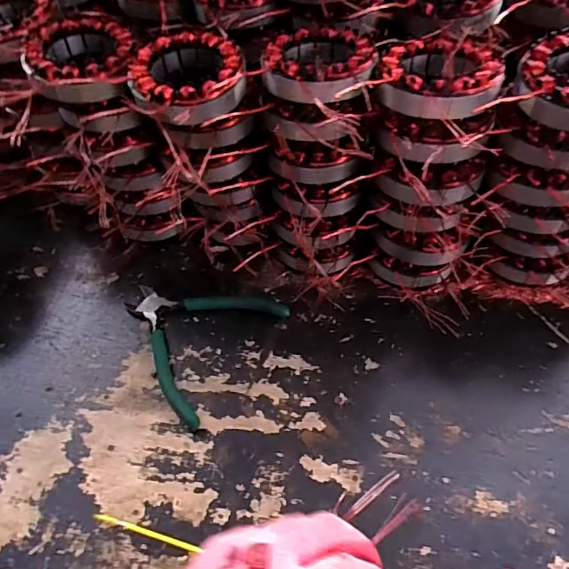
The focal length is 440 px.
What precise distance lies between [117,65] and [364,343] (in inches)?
11.87

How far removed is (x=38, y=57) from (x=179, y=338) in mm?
248

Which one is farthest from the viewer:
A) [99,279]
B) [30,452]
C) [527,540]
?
[99,279]

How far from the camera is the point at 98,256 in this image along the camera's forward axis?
463 mm

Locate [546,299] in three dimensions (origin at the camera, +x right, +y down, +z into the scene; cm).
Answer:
(24.0, 1.4, 40.8)

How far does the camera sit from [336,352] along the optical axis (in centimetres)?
39.1

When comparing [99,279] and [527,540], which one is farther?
[99,279]

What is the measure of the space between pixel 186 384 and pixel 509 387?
0.267 metres

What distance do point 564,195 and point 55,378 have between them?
1.425ft

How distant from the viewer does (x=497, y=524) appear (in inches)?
11.87

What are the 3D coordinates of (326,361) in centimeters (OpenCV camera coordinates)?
(3.6, 6.7, 38.5)

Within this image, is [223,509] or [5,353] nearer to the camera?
[223,509]

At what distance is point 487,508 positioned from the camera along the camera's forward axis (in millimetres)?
308

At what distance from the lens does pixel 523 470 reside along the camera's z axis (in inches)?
12.70

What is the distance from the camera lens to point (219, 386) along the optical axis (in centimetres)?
37.4

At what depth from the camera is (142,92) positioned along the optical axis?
32.3 centimetres

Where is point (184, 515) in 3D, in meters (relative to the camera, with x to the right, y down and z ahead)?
(-0.070, 0.163, 0.312)

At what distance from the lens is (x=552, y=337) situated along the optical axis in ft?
1.268

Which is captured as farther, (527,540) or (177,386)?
(177,386)

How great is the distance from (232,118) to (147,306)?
0.186 m

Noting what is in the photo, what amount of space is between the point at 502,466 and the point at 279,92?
0.323 meters

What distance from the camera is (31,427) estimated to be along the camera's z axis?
14.04 inches

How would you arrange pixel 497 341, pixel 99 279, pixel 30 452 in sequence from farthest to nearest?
1. pixel 99 279
2. pixel 497 341
3. pixel 30 452
